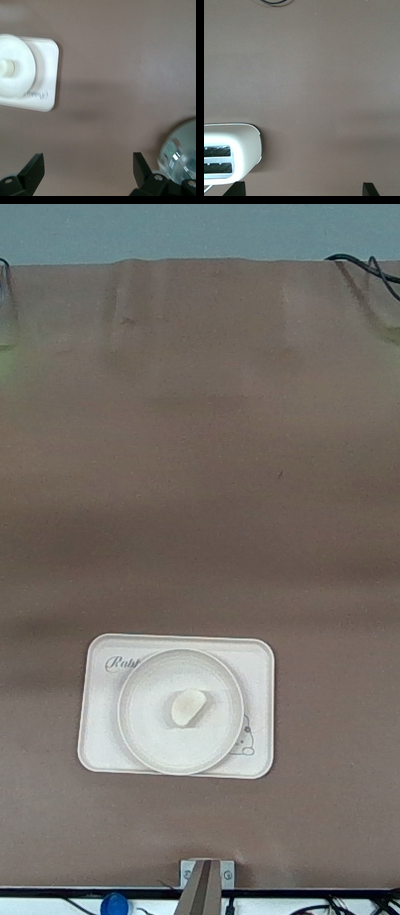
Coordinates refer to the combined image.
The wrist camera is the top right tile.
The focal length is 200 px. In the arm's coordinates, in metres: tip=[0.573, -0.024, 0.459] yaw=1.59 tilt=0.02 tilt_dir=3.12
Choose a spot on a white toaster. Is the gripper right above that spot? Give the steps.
White toaster: pixel (207, 161)
Spot straight below the gripper: (313, 129)
Offset right in the picture ≈ -0.257 m
Offset up in the picture ≈ -0.058 m
Picture right, in the arm's axes = (cos(yaw), sin(yaw)) = (cos(1.59), sin(1.59)) = (-0.019, 1.000)
Picture up, in the arm's axes = (-sin(yaw), cos(yaw)) = (-1.000, -0.019)
Move = offset right × picture right + offset up × picture up = -0.257 × (-0.019, 1.000) + (-0.058) × (-1.000, -0.019) = (0.063, -0.256) m
Target = tip + move = (0.573, -0.024) + (0.063, -0.256) = (0.636, -0.280) m
Length of the move = √(0.063² + (-0.256)²) = 0.264 m
Lined up (within 0.02 m)? 0.264 ≥ 0.02, so no
